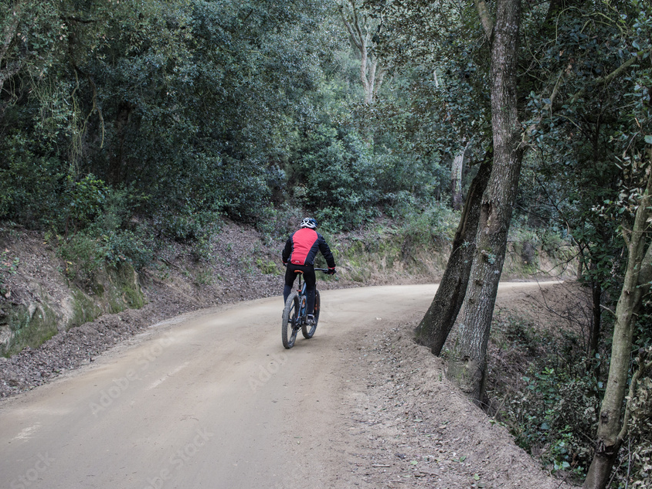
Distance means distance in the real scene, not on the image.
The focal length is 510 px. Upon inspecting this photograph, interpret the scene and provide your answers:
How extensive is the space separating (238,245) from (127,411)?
568 inches

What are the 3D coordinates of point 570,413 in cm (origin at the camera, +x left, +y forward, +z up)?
(-354, 736, -245)

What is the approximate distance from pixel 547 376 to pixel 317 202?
18.0m

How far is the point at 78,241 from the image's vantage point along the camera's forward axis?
11.6 metres

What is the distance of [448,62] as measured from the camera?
1034 centimetres

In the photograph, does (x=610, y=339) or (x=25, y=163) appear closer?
(x=610, y=339)

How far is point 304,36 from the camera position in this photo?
1855 cm

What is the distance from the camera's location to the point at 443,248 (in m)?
27.9

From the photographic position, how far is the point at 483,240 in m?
7.14

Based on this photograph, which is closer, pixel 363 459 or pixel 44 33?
pixel 363 459

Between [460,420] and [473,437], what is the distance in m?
0.39

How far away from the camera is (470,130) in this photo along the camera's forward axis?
32.7 feet

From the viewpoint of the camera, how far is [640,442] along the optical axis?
18.7ft

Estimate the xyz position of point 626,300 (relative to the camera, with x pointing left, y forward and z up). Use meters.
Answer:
(-3.10, 5.24, -0.57)

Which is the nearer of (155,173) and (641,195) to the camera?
(641,195)

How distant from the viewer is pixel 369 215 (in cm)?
2646

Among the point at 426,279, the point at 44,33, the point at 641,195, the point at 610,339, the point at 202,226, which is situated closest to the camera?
the point at 641,195

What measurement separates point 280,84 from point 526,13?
9.97 meters

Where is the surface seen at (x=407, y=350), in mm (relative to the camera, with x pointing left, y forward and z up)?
(-1485, 9296, -1929)

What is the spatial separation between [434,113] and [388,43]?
211cm

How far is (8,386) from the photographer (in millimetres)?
7180

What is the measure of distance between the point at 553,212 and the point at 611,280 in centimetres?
606

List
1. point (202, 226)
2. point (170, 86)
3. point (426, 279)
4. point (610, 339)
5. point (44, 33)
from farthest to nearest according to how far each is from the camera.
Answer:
point (426, 279)
point (202, 226)
point (170, 86)
point (44, 33)
point (610, 339)
